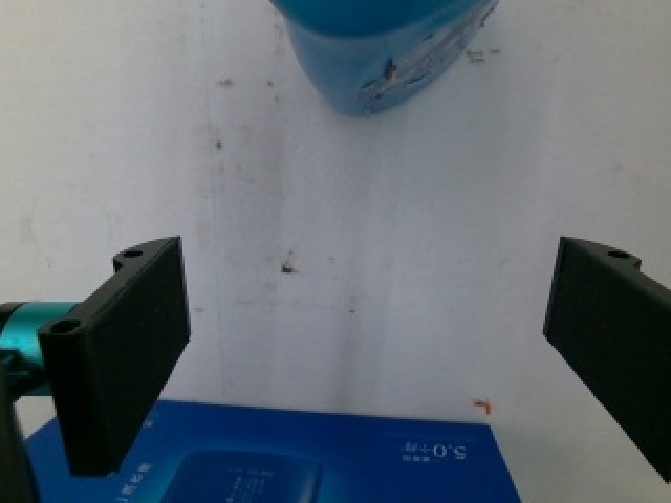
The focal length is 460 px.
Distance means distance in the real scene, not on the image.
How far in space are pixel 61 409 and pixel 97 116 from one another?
21.7 cm

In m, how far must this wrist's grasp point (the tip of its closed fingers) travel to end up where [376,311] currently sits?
0.144

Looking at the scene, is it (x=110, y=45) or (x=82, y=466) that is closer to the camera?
(x=82, y=466)

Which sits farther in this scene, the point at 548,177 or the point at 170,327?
the point at 548,177

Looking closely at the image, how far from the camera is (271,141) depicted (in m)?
0.238

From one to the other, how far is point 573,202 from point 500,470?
140 mm

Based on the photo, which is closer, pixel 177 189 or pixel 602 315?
pixel 602 315

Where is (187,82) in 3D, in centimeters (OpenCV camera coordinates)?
(-7.7, -8.8, 23.5)

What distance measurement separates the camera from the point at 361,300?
0.832 ft

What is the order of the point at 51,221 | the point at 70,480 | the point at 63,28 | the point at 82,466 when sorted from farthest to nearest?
the point at 51,221, the point at 63,28, the point at 70,480, the point at 82,466

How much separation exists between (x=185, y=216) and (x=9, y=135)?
10.8 cm

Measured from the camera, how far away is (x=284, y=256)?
0.251 metres

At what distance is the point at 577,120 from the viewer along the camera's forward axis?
8.94 inches

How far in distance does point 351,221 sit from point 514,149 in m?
0.091

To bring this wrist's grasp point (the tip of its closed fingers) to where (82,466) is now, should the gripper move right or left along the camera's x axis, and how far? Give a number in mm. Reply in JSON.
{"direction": "left", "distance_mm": 48}

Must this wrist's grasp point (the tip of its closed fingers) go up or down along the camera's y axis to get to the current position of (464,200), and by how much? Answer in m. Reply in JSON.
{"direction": "up", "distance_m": 0.034}

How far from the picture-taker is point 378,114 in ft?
0.760

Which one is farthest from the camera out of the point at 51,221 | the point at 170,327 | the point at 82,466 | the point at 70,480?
the point at 51,221

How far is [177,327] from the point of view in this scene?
0.328ft

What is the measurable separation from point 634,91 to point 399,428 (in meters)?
0.210

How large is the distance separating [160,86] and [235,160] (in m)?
0.054

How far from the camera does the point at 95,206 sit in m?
0.253

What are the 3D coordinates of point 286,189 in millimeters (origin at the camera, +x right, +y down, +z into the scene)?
(-26, -33, 243)

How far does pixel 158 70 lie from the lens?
23.4 centimetres

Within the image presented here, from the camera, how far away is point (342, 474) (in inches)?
8.43

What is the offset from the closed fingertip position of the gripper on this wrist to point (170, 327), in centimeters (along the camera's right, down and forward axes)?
(-4.2, 0.9, -1.8)

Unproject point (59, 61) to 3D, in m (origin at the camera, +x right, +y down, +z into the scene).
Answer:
(-0.146, -0.101, 0.237)
